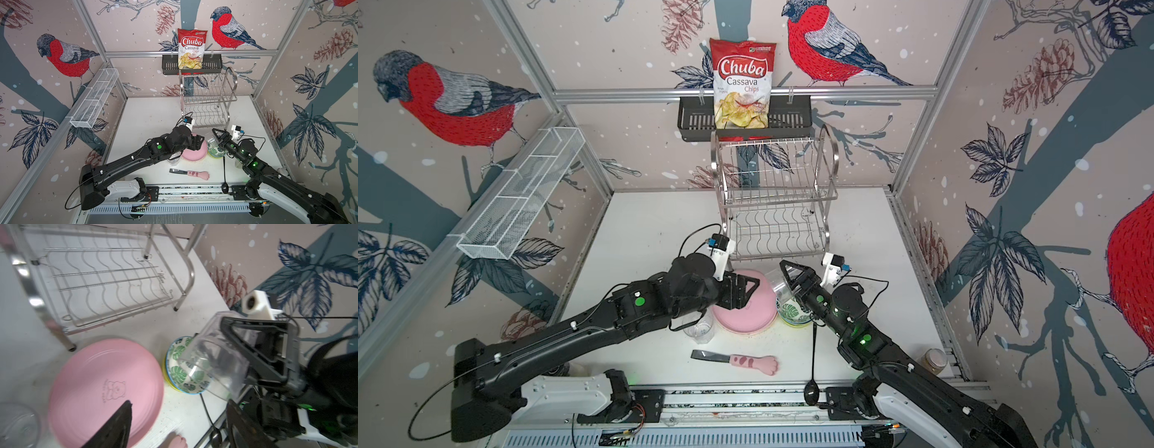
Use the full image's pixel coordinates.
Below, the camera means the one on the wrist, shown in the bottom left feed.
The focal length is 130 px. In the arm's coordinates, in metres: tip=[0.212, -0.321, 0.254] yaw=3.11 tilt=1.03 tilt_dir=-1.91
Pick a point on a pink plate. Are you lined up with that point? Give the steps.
Pink plate: at (100, 378)
Where the gripper would land if lowered straight down: (129, 405)
Offset right in the image ≈ -0.069 m
Offset up in the image ≈ 0.047 m
Image right, in the arm's axes = (cos(yaw), sin(yaw)) = (cos(3.11), sin(3.11)) = (-1.000, 0.032)
Image up, in the arm's axes = (-sin(yaw), cos(yaw)) = (-0.032, -1.000)
Move = offset right × image right + offset up × image up = -0.069 × (-1.000, 0.032) + 0.047 × (-0.032, -1.000) = (0.067, -0.049) m
Target = tip + move = (0.212, -0.321) + (0.067, -0.049) = (0.279, -0.370) m
Length of the move = √(0.067² + (-0.049)²) = 0.083 m
Lined up (within 0.02 m)? 0.083 ≥ 0.02, so no
